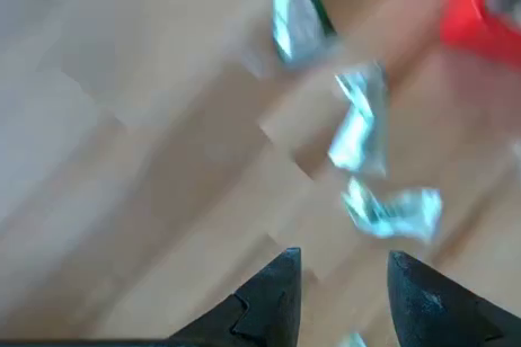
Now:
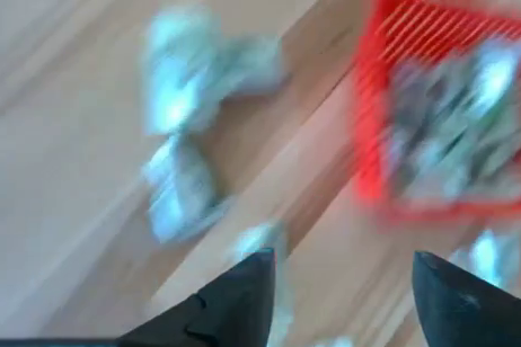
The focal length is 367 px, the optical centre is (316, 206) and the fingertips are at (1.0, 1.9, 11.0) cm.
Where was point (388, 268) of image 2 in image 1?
[479, 137]
